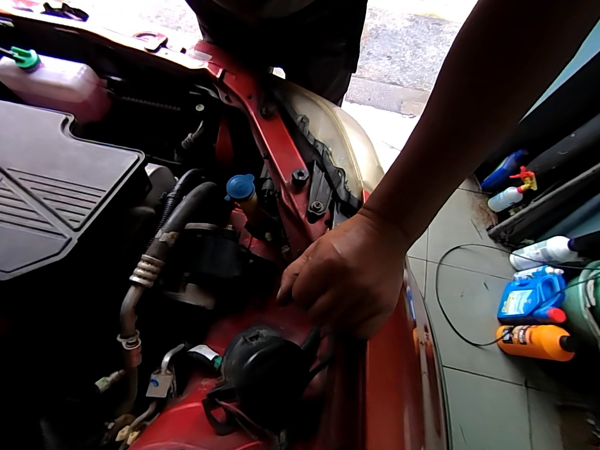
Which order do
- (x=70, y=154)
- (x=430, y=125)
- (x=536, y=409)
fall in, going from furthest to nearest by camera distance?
1. (x=536, y=409)
2. (x=70, y=154)
3. (x=430, y=125)

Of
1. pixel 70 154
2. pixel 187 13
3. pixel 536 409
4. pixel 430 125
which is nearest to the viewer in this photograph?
pixel 430 125

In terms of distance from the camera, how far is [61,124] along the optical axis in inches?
16.03

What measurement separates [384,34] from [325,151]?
1650mm

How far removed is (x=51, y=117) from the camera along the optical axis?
41.4 cm

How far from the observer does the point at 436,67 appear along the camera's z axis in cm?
151.8

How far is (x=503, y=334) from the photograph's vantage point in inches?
38.28

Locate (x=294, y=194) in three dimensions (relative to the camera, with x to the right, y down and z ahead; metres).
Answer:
(-0.008, -0.043, 0.379)

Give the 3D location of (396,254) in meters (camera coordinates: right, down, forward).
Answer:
(0.093, 0.029, 0.260)

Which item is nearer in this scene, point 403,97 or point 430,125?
point 430,125

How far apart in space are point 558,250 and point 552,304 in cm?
18.1

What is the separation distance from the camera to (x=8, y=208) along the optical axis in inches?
12.42

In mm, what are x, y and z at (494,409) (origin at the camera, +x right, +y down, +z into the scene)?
(670, 634, 932)

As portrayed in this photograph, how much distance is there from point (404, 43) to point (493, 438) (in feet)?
6.239

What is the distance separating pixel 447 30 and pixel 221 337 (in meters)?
1.987

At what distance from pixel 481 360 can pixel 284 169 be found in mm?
1057

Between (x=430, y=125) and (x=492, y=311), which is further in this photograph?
(x=492, y=311)

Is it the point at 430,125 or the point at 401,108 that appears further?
the point at 401,108

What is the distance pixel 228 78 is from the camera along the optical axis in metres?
0.496

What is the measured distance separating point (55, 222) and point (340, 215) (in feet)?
1.088

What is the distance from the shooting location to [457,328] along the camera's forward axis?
1.051m

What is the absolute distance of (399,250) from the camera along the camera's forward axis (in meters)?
0.262

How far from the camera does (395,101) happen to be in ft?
4.669
